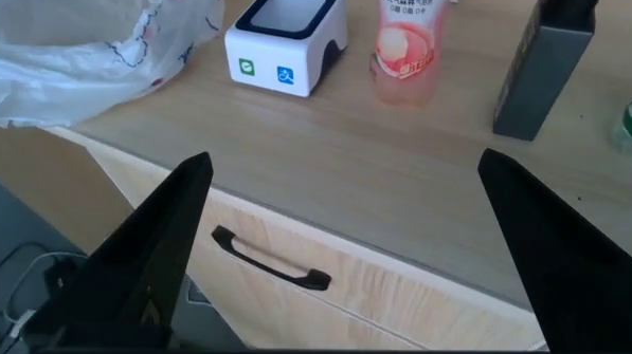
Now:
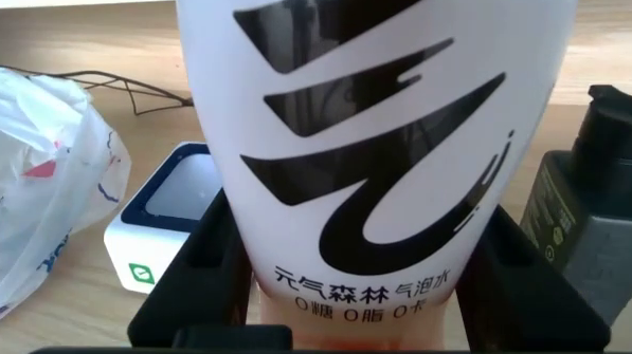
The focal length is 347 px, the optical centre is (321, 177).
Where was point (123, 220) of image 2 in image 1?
[237, 27]
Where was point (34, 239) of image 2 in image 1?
[176, 38]
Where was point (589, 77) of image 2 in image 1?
out of view
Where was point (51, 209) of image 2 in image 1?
[184, 20]
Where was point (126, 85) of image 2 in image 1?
out of view
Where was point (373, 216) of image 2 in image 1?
out of view
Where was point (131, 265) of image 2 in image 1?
[240, 60]
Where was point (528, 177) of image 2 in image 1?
hidden
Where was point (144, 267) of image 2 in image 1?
[249, 62]
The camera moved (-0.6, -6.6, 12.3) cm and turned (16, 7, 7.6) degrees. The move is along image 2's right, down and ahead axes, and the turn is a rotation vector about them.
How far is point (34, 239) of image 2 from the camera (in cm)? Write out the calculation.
Match in image 1: (176, 38)
Lens distortion: small
Without the rotation = (176, 38) rotated by (-16, -7, -7.6) degrees = (123, 159)
Parallax in x = 123 - 34 = 89 px
Pixels from centre = 123 - 321 = -198 px
Depth = (focal length · move right - pixels from centre · move ahead) / parallax = (347 · (-0.6) - (-198) · 12.3) / 89 = (-208.2 - (-2435.4)) / 89 = 2227.2 / 89 = 25.0 cm
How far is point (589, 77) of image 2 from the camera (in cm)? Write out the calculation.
Match in image 1: out of view, so can't triangulate
Depth by eye ≈ 41.3 cm
